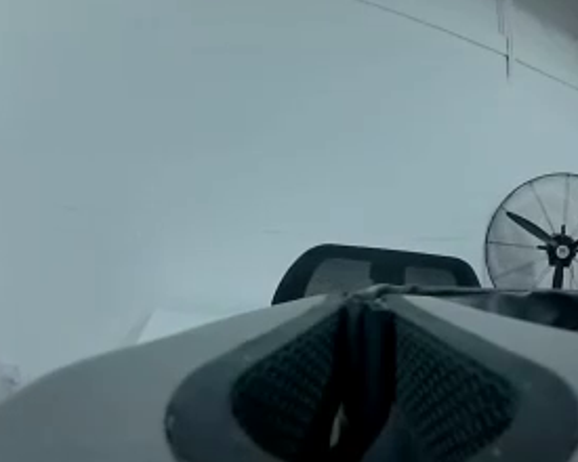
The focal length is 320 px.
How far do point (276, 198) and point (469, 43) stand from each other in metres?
1.350

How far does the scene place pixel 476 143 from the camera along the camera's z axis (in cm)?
140.6

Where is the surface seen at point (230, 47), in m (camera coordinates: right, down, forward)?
(-0.270, -0.724, 1.156)

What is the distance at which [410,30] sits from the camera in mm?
1264

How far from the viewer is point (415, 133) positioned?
52.71 inches

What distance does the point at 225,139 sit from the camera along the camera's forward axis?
1215 millimetres

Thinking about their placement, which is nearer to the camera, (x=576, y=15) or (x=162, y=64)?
(x=162, y=64)

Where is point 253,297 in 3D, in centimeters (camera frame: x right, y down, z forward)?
(-14.2, 26.3, 131.9)

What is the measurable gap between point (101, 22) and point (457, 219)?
6.008 ft

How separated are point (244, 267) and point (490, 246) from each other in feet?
3.952

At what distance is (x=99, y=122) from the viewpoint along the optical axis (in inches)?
44.45

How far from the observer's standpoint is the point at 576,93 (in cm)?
151.6

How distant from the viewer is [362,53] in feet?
4.083

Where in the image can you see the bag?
(511, 458)

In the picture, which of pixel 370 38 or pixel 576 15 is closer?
pixel 370 38

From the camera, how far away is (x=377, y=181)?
4.394 feet

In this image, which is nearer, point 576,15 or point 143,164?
point 143,164

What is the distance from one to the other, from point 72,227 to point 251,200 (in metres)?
0.697
